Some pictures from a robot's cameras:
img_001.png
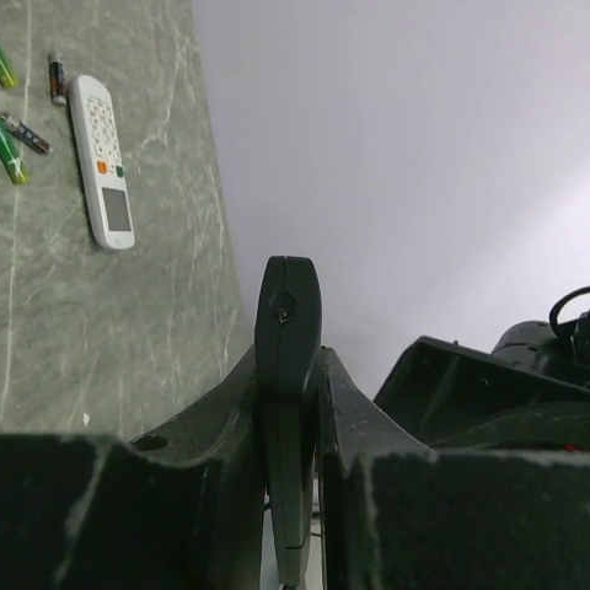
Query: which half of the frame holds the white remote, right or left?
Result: Left.
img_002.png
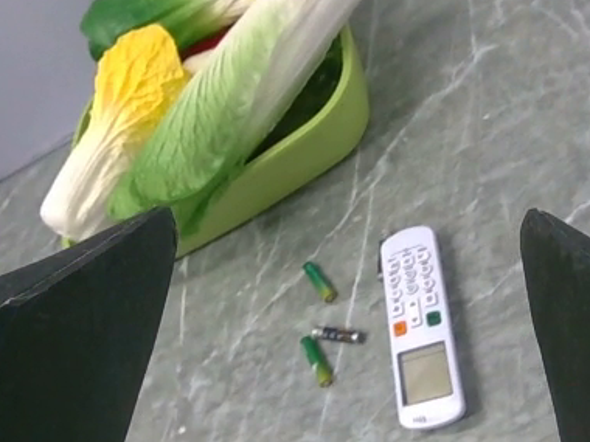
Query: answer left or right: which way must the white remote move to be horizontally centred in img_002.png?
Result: Left.
